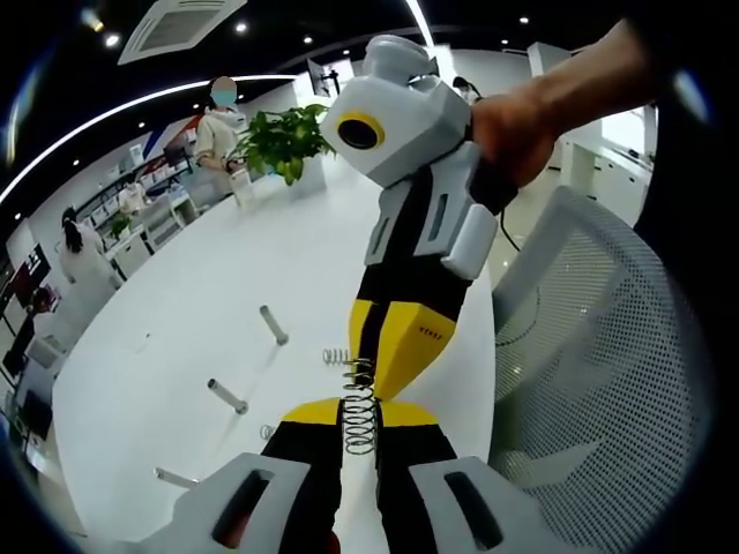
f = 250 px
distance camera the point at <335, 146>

About 0.132 meters.

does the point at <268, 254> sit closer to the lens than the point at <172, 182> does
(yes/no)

Yes.

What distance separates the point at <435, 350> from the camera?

About 0.102 meters.

